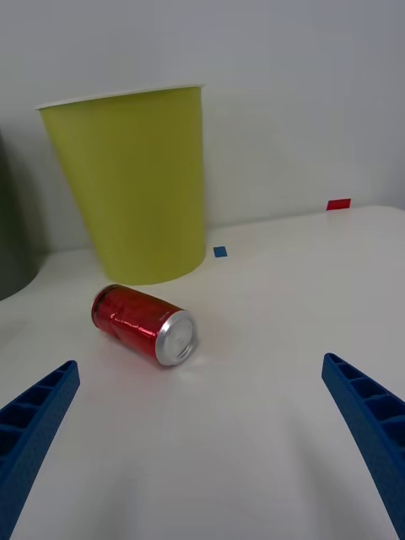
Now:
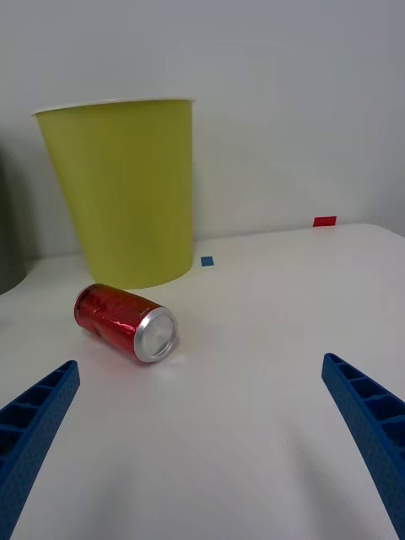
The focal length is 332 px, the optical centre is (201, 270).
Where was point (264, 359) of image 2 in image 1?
[287, 359]
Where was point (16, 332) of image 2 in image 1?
[34, 335]
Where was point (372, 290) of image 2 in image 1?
[393, 280]
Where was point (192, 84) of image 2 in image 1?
[199, 66]
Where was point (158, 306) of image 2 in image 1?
[178, 309]
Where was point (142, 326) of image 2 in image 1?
[163, 330]
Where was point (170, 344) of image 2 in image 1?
[191, 346]
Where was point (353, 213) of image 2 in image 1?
[367, 195]
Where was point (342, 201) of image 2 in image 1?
[357, 183]
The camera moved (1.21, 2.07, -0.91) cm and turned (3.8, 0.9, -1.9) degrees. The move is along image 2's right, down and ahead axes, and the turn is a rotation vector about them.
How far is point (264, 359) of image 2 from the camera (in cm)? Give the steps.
Match in image 1: (287, 359)
Lens distortion: small
Without the rotation = (287, 359) rotated by (-3.8, -0.9, 1.9) degrees = (280, 385)
Parallax in y = 385 − 359 = 26 px
Pixels from centre = 385 − 270 = 115 px
Depth = (focal length × move down − pixels from centre × move ahead) ÷ parallax = (332 × 2.07 − 115 × (-0.91)) ÷ 26 = (687.24 − (-104.65)) ÷ 26 = 791.89 ÷ 26 = 30.5 cm
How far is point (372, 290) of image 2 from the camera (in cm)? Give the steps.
Match in image 1: (393, 280)
Lens distortion: small
Without the rotation = (393, 280) rotated by (-3.8, -0.9, 1.9) degrees = (386, 308)
Parallax in y = 308 − 290 = 18 px
Pixels from centre = 308 − 270 = 38 px
Depth = (focal length × move down − pixels from centre × move ahead) ÷ parallax = (332 × 2.07 − 38 × (-0.91)) ÷ 18 = (687.24 − (-34.58)) ÷ 18 = 721.82 ÷ 18 = 40.1 cm
